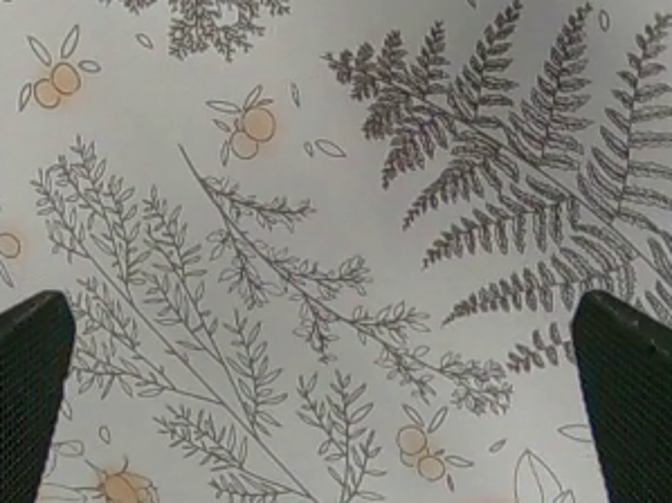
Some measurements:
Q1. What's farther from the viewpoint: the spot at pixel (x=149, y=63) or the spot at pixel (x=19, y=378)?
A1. The spot at pixel (x=149, y=63)

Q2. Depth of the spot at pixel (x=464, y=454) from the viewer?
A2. 26.8 cm

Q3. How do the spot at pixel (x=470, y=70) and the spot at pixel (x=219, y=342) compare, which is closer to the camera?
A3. The spot at pixel (x=470, y=70)

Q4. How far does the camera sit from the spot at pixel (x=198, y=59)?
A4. 24.9 cm

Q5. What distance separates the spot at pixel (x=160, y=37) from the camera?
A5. 25.0 cm

